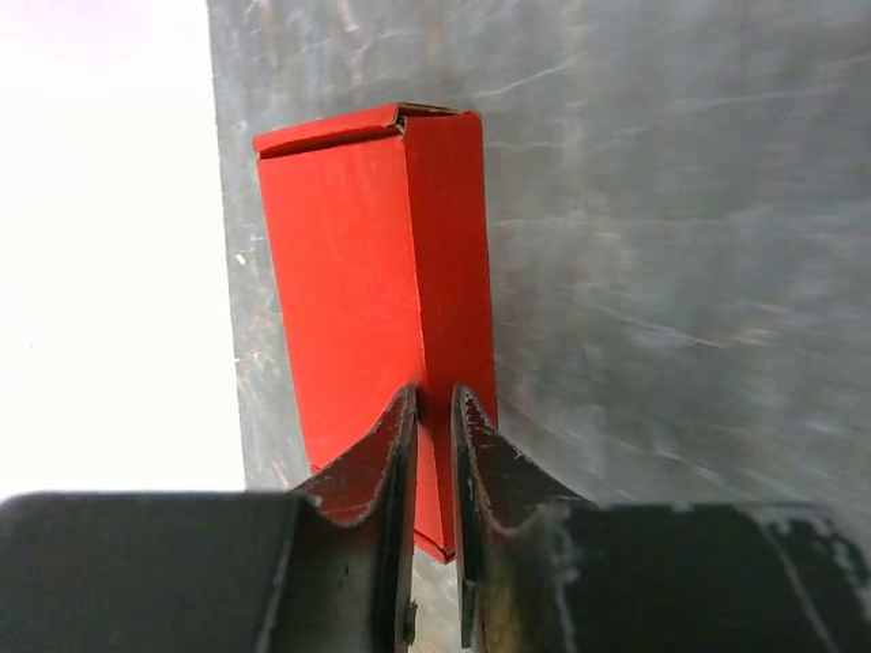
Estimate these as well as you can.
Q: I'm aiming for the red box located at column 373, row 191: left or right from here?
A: left
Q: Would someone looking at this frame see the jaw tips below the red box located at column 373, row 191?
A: yes
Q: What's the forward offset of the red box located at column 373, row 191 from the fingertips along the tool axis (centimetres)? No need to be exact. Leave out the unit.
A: 3
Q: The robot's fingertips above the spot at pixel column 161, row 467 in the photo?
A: yes
